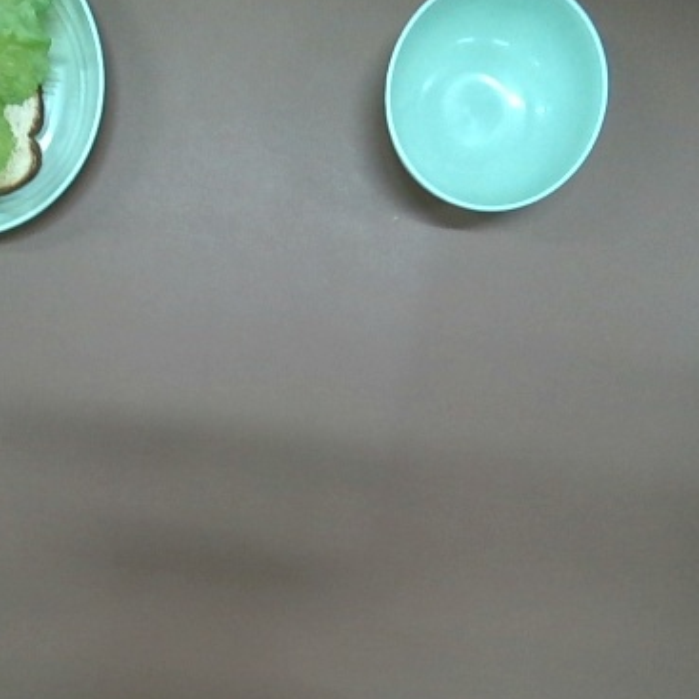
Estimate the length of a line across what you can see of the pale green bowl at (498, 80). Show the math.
Real size ≈ 13.2 cm
Edge pixels: (385, 100), (606, 100)
Apparent size = 606 - 385 = 221 px
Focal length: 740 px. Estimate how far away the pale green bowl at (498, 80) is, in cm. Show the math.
Depth = focal length * real size / apparent size = 740 * 13.2 / 221 = 44.2 cm
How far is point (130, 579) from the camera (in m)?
0.555
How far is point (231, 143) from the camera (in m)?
0.489
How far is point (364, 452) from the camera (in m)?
0.534
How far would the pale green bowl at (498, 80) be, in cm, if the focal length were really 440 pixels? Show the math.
Depth = focal length * real size / apparent size = 440 * 13.2 / 221 = 26.3 cm
